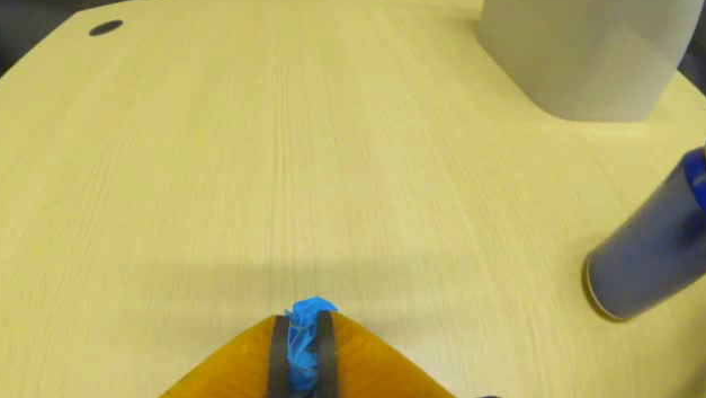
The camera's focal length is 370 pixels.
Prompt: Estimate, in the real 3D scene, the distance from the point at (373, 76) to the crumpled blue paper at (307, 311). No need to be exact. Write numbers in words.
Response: Twenty-five centimetres.

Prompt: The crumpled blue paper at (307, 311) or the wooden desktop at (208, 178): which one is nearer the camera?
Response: The crumpled blue paper.

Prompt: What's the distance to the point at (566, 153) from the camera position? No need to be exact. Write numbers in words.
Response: Twenty-seven centimetres.

